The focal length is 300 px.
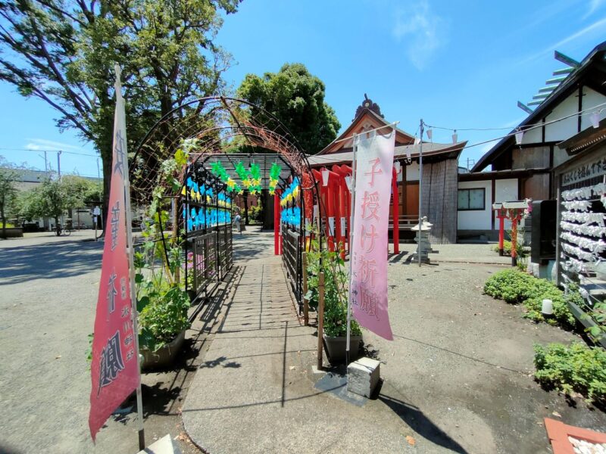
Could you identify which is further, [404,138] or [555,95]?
[404,138]

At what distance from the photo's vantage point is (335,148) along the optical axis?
20562mm

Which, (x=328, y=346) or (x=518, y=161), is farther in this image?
(x=518, y=161)

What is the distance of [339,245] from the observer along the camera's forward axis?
435 cm

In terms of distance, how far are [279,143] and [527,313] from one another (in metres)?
5.28

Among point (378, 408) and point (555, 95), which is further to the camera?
point (555, 95)

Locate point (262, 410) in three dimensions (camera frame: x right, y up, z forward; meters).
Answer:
(-0.39, -1.79, 2.93)

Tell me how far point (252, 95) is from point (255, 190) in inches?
612

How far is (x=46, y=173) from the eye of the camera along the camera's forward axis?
109 ft

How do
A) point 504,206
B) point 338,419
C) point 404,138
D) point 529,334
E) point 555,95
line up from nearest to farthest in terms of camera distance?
1. point 338,419
2. point 529,334
3. point 504,206
4. point 555,95
5. point 404,138

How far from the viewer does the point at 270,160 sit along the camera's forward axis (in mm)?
8750

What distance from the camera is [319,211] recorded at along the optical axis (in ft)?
15.5

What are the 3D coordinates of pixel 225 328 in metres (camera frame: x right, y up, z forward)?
(-1.27, -1.67, 4.92)

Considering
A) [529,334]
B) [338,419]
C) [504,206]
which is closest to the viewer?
[338,419]

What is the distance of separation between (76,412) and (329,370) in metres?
2.67

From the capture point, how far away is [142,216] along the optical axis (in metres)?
4.53

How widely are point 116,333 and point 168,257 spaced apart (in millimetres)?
2501

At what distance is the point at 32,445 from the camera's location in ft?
8.48

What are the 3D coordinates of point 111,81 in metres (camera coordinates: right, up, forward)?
(-9.86, 7.51, 15.48)

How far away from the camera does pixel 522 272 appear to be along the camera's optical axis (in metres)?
7.16

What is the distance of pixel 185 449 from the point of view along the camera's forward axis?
2508mm

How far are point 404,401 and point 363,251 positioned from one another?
1.58 m

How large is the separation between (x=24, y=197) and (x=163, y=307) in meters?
35.3
